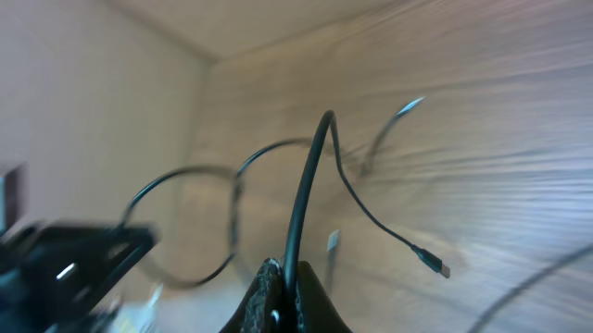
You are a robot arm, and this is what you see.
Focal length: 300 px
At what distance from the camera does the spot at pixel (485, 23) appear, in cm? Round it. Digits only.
41
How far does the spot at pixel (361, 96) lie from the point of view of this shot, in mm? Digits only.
530
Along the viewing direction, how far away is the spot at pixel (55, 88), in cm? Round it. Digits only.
71
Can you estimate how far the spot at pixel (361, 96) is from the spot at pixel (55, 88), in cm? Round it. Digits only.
71
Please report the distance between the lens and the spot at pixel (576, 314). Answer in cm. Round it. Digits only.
29
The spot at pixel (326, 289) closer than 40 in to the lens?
yep
